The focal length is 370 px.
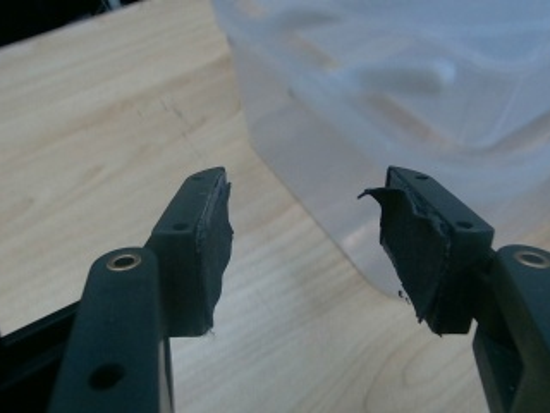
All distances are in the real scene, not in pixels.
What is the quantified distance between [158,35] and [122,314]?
38.3cm

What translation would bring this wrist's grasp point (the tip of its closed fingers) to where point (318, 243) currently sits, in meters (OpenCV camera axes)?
(0.013, 0.019, 0.102)

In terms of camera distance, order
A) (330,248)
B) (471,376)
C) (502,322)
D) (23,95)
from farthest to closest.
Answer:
1. (23,95)
2. (330,248)
3. (471,376)
4. (502,322)

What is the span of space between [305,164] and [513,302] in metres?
0.156

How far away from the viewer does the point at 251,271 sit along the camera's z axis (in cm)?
20.7

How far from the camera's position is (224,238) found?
3.88 inches

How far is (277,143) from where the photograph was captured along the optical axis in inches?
8.98

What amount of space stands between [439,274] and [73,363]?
70 mm

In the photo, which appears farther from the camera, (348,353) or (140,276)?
(348,353)

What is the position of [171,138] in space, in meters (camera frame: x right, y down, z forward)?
(-0.078, -0.051, 0.281)

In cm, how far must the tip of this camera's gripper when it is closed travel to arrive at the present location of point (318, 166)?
9.5

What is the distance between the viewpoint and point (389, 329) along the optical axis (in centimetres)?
18.2

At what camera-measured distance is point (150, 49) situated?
36.6 cm

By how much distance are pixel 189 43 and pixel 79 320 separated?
1.168 ft

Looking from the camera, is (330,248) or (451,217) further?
(330,248)

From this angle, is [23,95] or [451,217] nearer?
[451,217]

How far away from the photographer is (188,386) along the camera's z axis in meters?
0.174

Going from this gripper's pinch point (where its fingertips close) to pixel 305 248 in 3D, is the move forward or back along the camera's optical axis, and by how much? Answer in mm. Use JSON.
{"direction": "forward", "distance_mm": 101}

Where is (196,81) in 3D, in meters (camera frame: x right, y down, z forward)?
(-0.067, -0.108, 0.323)

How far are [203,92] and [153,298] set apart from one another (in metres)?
0.274

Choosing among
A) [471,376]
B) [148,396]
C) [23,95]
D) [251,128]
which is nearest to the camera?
[148,396]

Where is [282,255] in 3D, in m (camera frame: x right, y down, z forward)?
(0.004, 0.028, 0.210)

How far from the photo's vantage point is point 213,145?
0.272 m

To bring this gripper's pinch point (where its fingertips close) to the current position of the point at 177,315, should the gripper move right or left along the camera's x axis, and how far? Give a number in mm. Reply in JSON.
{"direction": "left", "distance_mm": 34}

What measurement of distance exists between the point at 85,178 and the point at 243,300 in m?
0.151

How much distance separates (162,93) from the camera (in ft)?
1.041

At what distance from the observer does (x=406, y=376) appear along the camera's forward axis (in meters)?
0.169
